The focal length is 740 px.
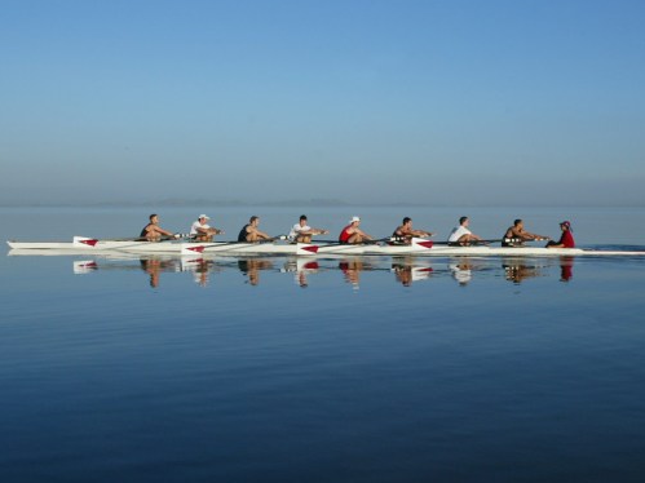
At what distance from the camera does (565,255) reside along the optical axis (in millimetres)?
36237

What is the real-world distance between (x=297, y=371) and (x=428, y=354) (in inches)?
109

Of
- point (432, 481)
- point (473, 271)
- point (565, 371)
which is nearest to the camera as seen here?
point (432, 481)

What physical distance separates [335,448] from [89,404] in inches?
158

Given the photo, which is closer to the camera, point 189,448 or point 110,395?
point 189,448

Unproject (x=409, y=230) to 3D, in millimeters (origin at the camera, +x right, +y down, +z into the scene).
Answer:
(4625, -581, 39223)

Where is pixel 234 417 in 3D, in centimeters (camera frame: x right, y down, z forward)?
(-116, 235, 1008)

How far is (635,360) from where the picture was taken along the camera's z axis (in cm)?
1312

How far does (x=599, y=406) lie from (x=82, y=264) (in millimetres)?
29967

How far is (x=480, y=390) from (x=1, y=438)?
21.5ft

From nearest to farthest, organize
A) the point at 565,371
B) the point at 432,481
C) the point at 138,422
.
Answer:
the point at 432,481, the point at 138,422, the point at 565,371

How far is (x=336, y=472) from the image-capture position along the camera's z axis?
26.3 feet

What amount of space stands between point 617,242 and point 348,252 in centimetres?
2579

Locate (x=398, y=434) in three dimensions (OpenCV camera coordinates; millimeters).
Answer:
(949, 2389, 9207)

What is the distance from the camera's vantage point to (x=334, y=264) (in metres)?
35.3

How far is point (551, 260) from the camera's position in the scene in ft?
118

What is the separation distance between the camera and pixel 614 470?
784 centimetres

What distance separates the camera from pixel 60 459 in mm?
8587

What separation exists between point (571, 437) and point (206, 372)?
248 inches

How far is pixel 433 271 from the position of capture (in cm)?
3061

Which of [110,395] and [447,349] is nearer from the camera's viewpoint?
[110,395]

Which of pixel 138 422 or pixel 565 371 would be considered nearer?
pixel 138 422

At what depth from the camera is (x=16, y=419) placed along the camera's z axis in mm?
10210
